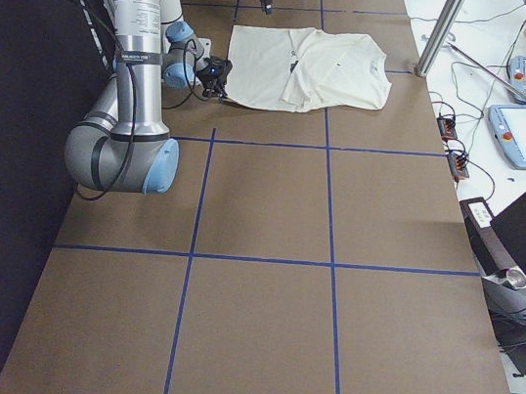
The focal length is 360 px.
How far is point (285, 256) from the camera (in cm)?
101.4
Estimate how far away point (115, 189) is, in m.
0.74
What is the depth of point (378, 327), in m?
0.91
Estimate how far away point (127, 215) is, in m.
1.09
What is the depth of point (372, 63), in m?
1.47
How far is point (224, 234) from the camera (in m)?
1.06
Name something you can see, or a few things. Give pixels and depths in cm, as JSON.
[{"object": "black device with steel cup", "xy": [521, 320], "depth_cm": 97.8}, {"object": "small black electronics box", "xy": [446, 125], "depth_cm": 137.7}, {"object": "aluminium frame post", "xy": [455, 5], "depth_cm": 117.2}]
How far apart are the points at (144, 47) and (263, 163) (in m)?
0.61
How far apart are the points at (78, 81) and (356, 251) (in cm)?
103.0
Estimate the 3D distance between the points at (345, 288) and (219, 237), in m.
0.38
